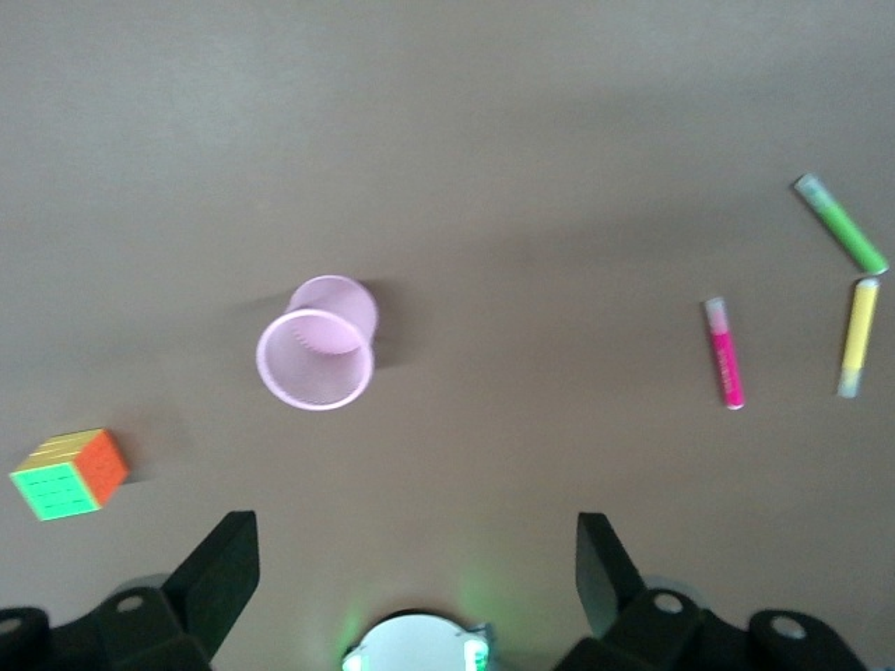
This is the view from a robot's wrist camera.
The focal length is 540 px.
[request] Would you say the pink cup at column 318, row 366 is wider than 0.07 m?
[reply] yep
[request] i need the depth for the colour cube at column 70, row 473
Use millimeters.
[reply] roughly 514 mm
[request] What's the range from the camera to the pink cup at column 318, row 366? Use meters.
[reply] roughly 0.509 m
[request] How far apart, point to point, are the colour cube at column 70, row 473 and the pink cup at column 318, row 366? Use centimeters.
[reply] roughly 26.1 cm
